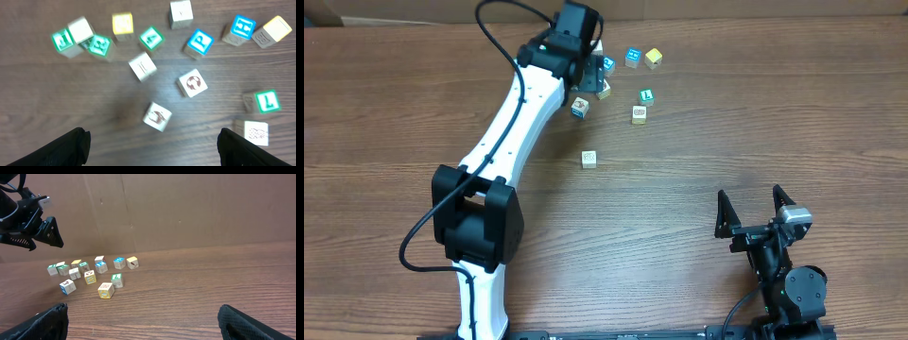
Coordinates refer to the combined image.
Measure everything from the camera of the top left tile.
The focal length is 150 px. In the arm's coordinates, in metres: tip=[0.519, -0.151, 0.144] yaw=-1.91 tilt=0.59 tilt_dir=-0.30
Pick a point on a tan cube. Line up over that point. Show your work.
Tan cube: pixel (256, 133)
Spot straight below the gripper: (149, 118)
Offset right in the picture ≈ 0.145 m
Offset up in the picture ≈ -0.019 m
Picture right, in the arm's axes = (cos(yaw), sin(yaw)) = (cos(-1.91), sin(-1.91)) = (-0.333, -0.943)
Picture up, in the arm's axes = (-sin(yaw), cos(yaw)) = (0.943, -0.333)
Move = offset right · picture right + offset up · picture up = 0.145 · (-0.333, -0.943) + (-0.019) · (0.943, -0.333) = (-0.066, -0.130) m
Goal = tip + move = (0.519, -0.151) + (-0.066, -0.130) = (0.453, -0.281) m
Distance to move = √((-0.066)² + (-0.130)²) = 0.146 m
Already lined up (within 0.02 m)? 0.146 ≥ 0.02, so no
